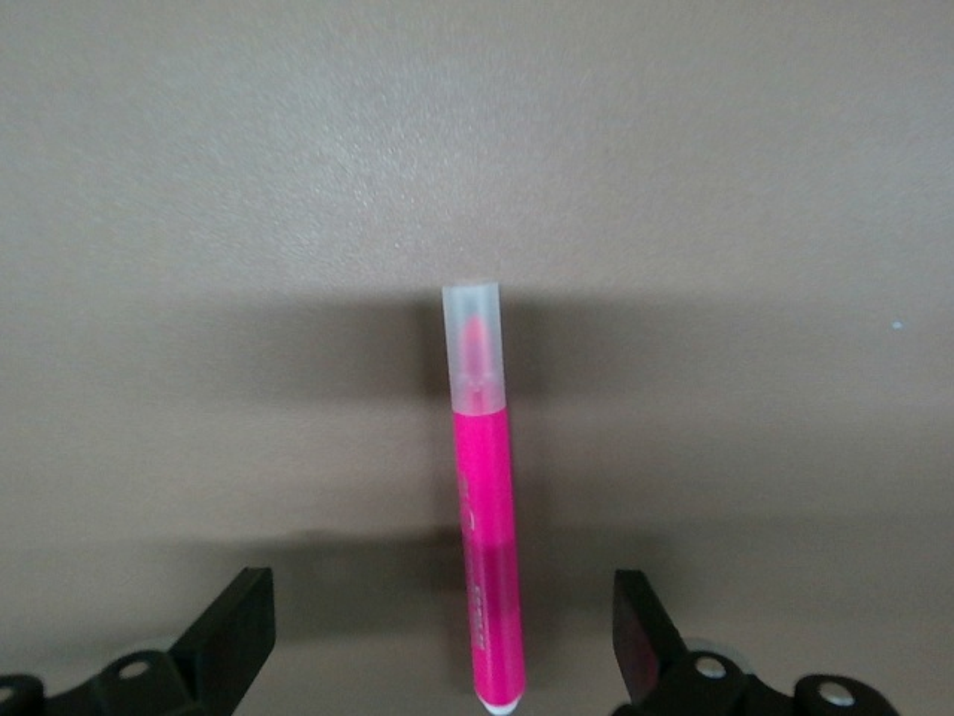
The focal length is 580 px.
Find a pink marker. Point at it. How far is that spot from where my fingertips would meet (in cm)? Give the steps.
Where the fingertips would meet: pixel (445, 583), depth ~ 16.4 cm
Pink marker: pixel (485, 554), depth ~ 16.8 cm
Ahead = object depth - fingertip depth = 16.8 - 16.4 = 0.4 cm
Right of the fingertips ~ 1.1 cm
Down from the fingertips ~ -0.7 cm
Straight-line distance = sqrt(ahead**2 + right**2 + down**2) = sqrt(0.4**2 + 1.1**2 + (-0.7)**2) = 1.4 cm
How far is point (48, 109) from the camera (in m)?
0.147
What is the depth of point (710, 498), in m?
0.181
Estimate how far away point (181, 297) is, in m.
0.158
